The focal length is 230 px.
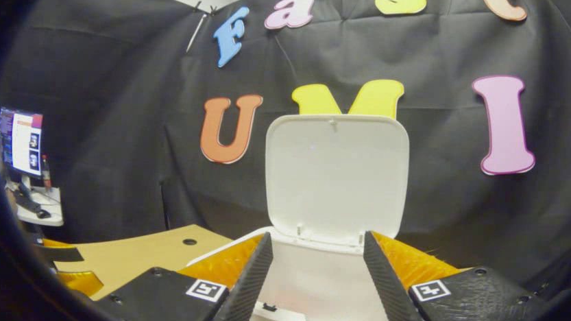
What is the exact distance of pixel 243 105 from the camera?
784 millimetres

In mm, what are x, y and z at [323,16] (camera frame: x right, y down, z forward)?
(117, -602, 628)

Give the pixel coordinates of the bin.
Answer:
[319, 302]

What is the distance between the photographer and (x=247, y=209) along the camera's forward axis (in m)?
0.77

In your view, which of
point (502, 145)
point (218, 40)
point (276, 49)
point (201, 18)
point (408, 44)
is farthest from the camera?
point (201, 18)

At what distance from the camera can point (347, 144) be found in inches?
10.40

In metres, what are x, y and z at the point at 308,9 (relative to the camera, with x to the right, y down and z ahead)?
(0.062, -0.675, 0.662)

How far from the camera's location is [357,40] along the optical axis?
1.840ft

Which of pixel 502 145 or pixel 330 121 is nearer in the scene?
pixel 330 121

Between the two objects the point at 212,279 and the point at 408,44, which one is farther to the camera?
the point at 408,44

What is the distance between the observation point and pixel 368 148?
0.830 feet

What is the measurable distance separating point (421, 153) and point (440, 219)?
0.688 feet

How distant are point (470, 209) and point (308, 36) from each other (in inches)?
31.96

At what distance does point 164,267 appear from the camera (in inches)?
20.93

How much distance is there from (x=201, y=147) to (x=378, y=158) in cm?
80.0

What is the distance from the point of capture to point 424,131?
467 millimetres

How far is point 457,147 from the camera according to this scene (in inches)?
16.34

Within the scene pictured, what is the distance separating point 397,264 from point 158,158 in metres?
1.13
